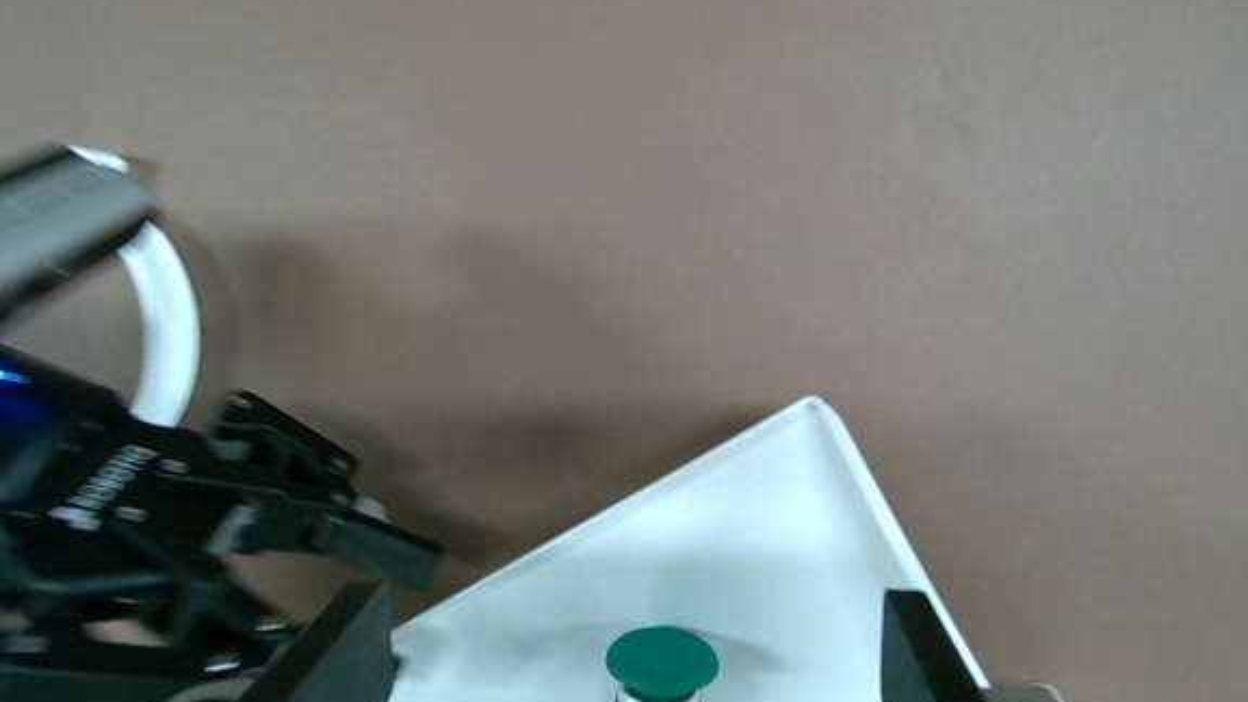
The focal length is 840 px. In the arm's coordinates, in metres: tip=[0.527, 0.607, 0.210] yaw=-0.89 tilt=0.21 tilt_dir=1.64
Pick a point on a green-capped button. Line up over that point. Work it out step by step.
Green-capped button: at (661, 664)
Going straight down, the gripper lands at: (731, 474)
Error right in the picture ≈ -0.025 m
Error up in the picture ≈ -0.067 m
Picture right, in the arm's axes = (cos(yaw), sin(yaw)) = (cos(-0.89), sin(-0.89)) = (0.629, -0.777)
Picture up, in the arm's axes = (-sin(yaw), cos(yaw)) = (0.777, 0.629)
Move = error right * picture right + error up * picture up = -0.025 * (0.629, -0.777) + (-0.067) * (0.777, 0.629) = (-0.068, -0.023) m
Target = tip + move = (0.527, 0.607) + (-0.068, -0.023) = (0.459, 0.584) m
Length of the move = sqrt((-0.068)^2 + (-0.023)^2) = 0.072 m
Lined up before the move (within 0.02 m)? 0.072 >= 0.02, so no
